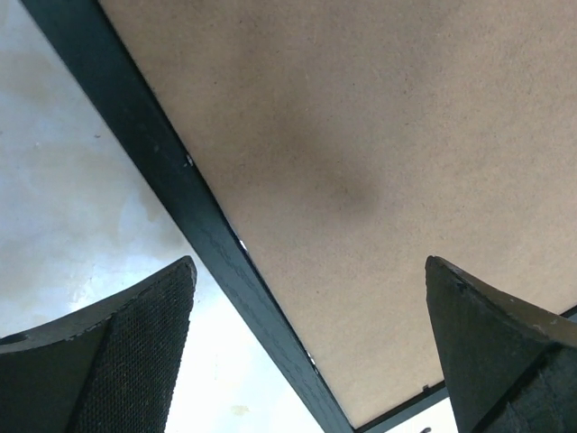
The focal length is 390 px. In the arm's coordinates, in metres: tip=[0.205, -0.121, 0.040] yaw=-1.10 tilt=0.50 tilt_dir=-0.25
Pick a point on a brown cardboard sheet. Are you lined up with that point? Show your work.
Brown cardboard sheet: at (407, 130)
Going straight down, the gripper lands at: (289, 231)
Error right in the picture ≈ 0.053 m
Error up in the picture ≈ 0.042 m
Picture right, in the arm's axes = (cos(yaw), sin(yaw)) = (cos(-1.10), sin(-1.10)) = (0.454, -0.891)
Picture up, in the arm's axes = (-sin(yaw), cos(yaw)) = (0.891, 0.454)
Move = error right * picture right + error up * picture up = 0.053 * (0.454, -0.891) + 0.042 * (0.891, 0.454) = (0.061, -0.028) m
Target = tip + move = (0.205, -0.121) + (0.061, -0.028) = (0.266, -0.149) m
Length of the move = sqrt(0.061^2 + (-0.028)^2) = 0.067 m
Lined up (within 0.02 m)? 0.067 >= 0.02, so no
